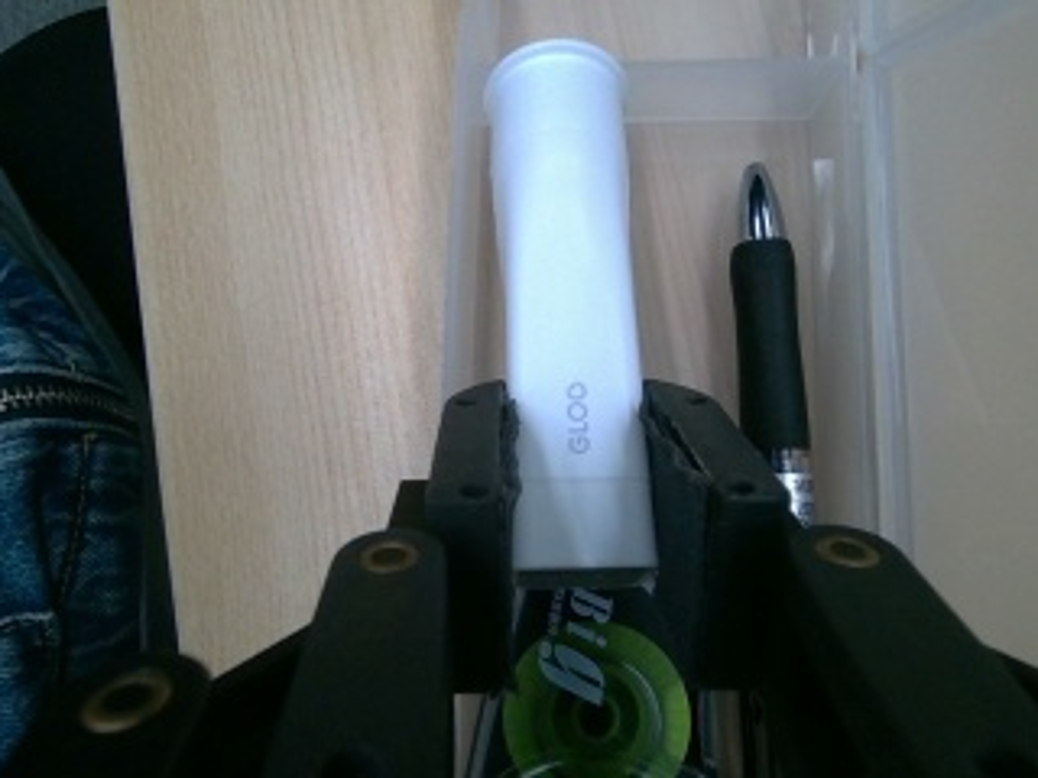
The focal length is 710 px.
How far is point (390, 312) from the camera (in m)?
0.14
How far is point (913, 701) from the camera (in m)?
0.05
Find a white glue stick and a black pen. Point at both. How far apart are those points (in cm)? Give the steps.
White glue stick: pixel (556, 85), depth ~ 10.7 cm
Black pen: pixel (776, 429), depth ~ 12.7 cm
Gap across the image ~ 6.8 cm
Depth gap = 12.7 - 10.7 = 2.0 cm
Total distance = sqrt(gap across the image**2 + depth gap**2) = sqrt(6.8**2 + 2.0**2) = 7.1 cm
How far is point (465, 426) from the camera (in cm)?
8.7
